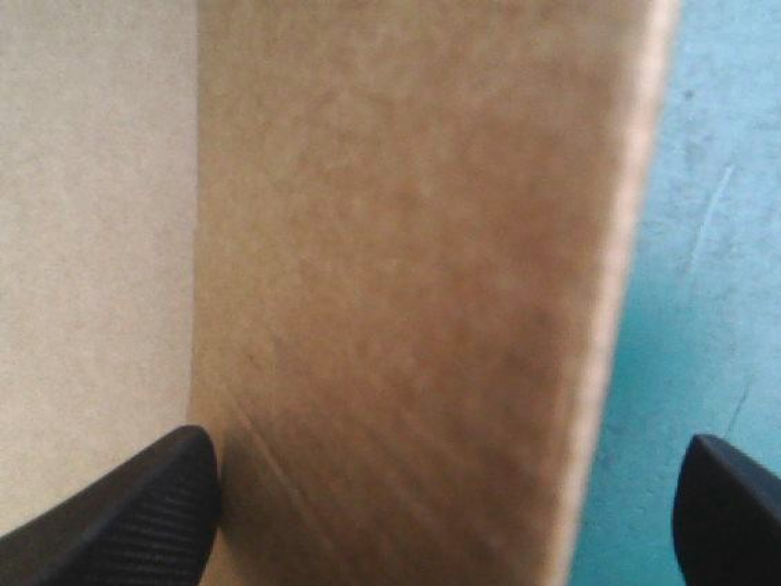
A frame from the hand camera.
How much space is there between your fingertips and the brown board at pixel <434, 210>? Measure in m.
Measured at the fingertips, my distance to the brown board at pixel <434, 210> is 0.063 metres.

